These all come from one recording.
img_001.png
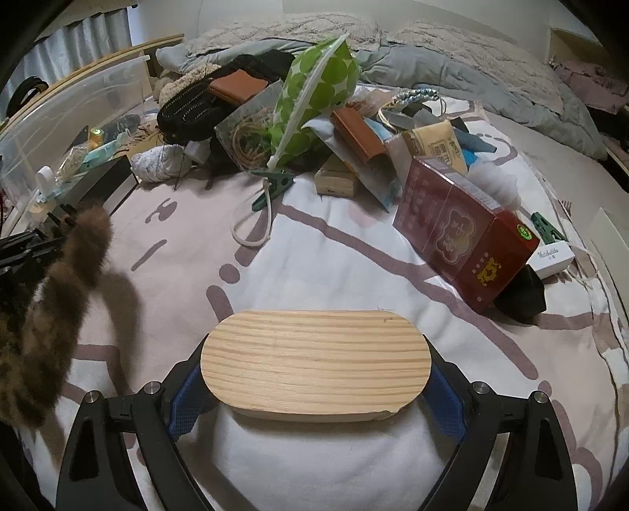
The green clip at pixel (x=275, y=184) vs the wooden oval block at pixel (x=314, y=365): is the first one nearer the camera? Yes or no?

no

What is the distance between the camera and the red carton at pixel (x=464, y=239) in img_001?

Somewhere near 11.4 cm.

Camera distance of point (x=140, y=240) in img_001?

Somewhere near 16.1 cm.

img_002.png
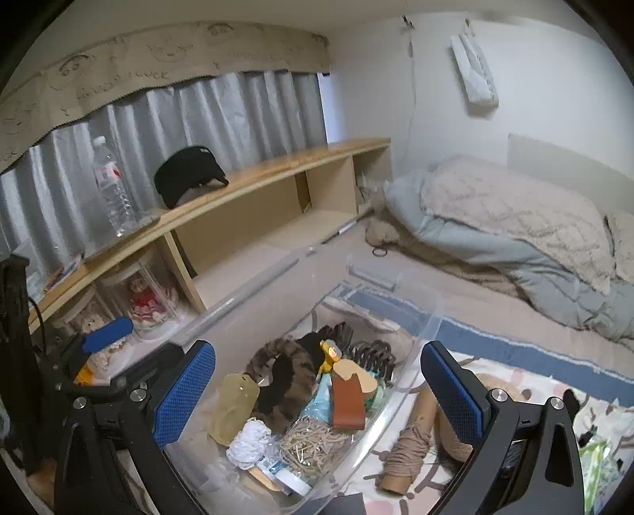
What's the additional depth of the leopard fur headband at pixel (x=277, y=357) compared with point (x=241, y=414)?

Roughly 11.5 cm.

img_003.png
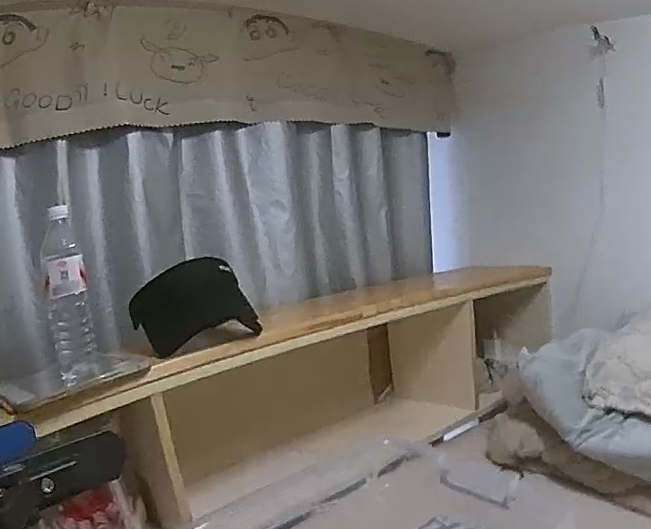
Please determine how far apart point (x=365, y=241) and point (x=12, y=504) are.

About 122.4 cm, straight-line.

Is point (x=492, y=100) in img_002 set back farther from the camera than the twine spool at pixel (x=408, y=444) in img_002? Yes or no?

yes

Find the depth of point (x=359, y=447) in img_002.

Estimated at 17.4 cm.

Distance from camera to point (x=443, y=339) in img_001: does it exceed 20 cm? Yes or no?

no

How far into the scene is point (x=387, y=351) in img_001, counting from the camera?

It's about 8.3 cm away.

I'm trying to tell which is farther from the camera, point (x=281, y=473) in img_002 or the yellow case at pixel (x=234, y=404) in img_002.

My answer is the yellow case at pixel (x=234, y=404) in img_002.

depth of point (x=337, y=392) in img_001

The depth is 7.5 cm.

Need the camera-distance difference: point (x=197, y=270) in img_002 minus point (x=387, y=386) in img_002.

The gap is 38.0 cm.

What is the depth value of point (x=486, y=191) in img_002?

Depth: 56.7 cm.

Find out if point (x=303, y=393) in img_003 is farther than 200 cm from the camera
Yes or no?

no

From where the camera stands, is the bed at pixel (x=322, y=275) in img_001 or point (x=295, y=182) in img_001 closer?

The bed at pixel (x=322, y=275) in img_001 is nearer.

